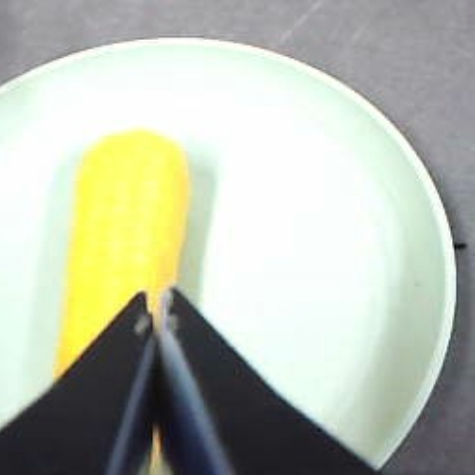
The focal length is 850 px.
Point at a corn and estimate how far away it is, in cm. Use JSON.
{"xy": [129, 238], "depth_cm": 27.1}
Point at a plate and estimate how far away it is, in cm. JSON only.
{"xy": [332, 206], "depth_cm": 31.0}
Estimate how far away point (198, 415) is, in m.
0.09
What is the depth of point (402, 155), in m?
0.30
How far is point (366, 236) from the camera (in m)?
0.30
